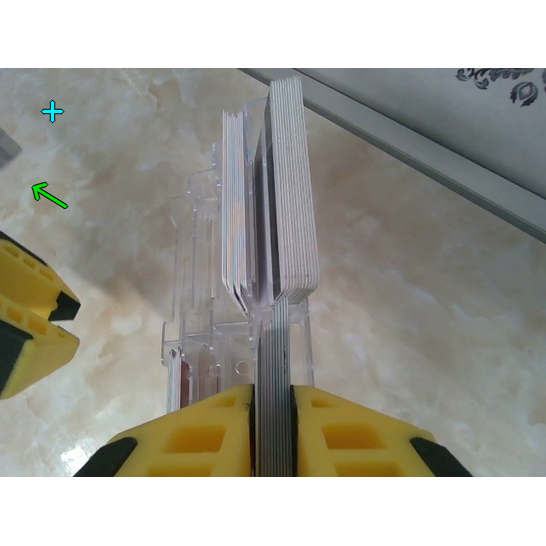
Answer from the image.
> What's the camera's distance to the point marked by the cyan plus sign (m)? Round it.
Maybe 0.34 meters.
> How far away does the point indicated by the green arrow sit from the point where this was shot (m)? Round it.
I'd say 0.31 meters.
